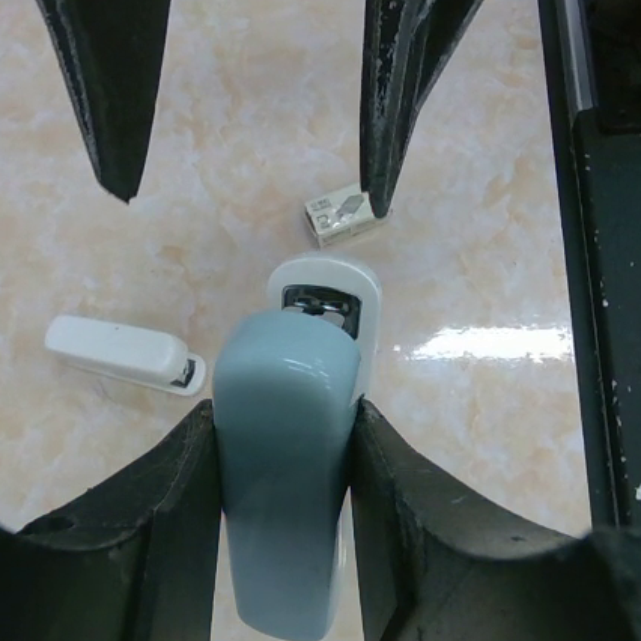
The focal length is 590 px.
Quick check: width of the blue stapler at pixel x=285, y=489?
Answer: 1.0 inches
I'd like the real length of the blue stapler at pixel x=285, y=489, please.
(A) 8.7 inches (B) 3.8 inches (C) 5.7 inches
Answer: (B)
